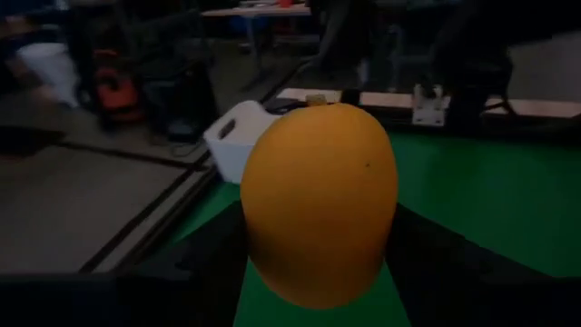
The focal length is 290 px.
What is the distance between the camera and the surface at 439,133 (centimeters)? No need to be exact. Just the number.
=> 52
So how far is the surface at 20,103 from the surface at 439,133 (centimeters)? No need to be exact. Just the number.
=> 427
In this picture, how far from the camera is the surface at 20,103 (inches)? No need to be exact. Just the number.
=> 126
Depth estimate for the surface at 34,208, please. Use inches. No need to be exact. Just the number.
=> 69
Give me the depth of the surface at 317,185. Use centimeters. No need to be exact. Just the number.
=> 8
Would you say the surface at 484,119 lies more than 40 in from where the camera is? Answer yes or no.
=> No
